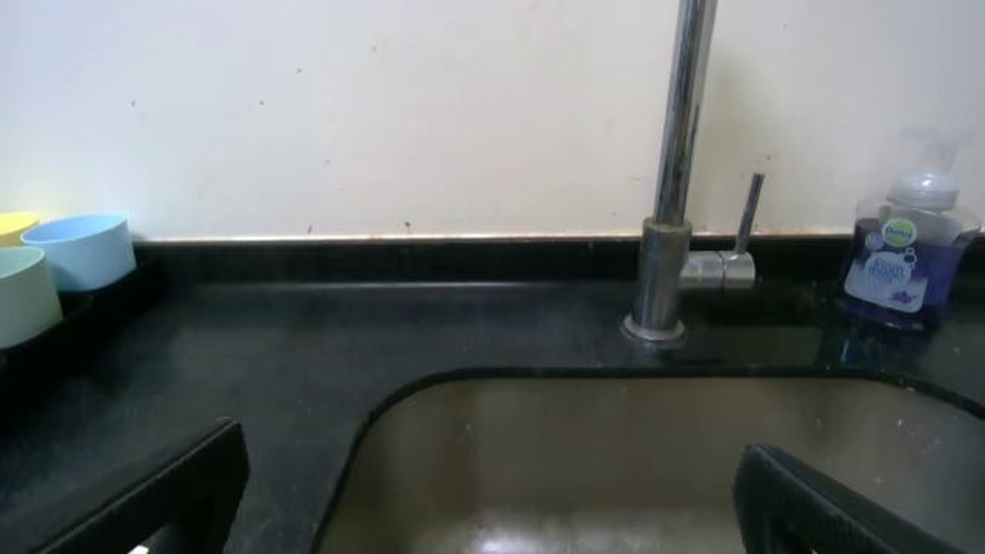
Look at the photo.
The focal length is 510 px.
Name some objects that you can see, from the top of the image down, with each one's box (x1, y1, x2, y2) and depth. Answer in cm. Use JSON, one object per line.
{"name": "chrome faucet", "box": [625, 0, 763, 342], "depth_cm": 41.1}
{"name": "purple soap bottle", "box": [839, 131, 980, 329], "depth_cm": 44.3}
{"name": "light blue cup", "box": [22, 214, 135, 291], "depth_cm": 44.9}
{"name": "black tray", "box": [0, 260, 165, 428], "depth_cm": 38.4}
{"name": "metal sink", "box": [314, 379, 985, 554], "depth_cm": 38.9}

